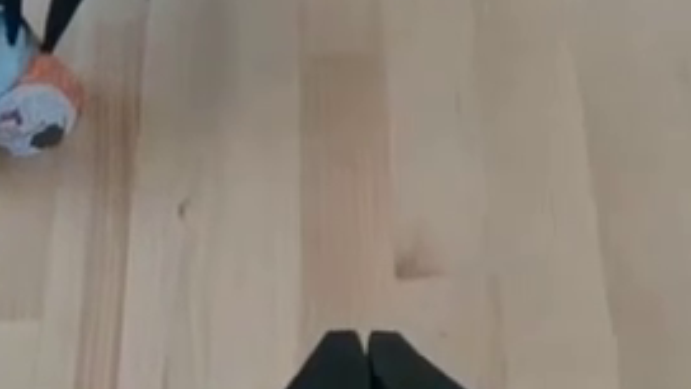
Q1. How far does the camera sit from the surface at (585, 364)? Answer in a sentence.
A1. The distance from the camera to the surface at (585, 364) is 36.9 cm.

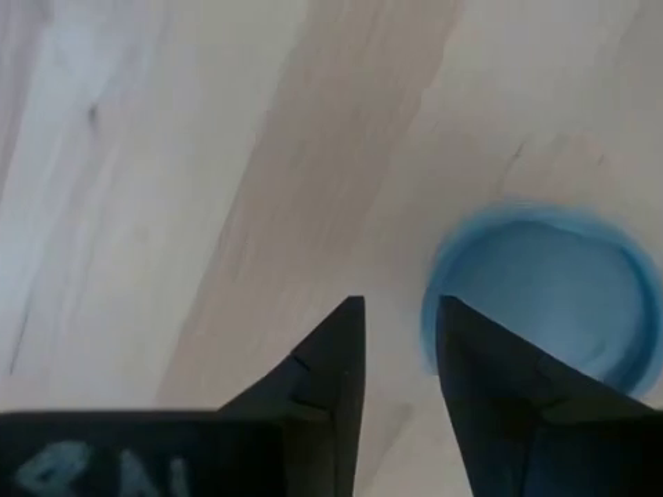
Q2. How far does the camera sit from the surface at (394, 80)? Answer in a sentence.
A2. The distance from the camera to the surface at (394, 80) is 14.5 cm.

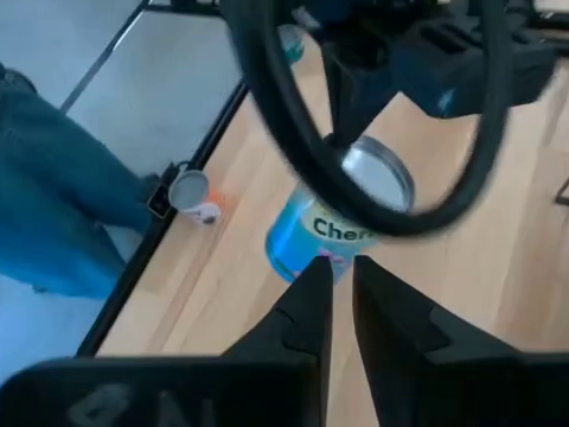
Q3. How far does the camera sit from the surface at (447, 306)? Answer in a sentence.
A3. The distance from the camera to the surface at (447, 306) is 45.2 cm.

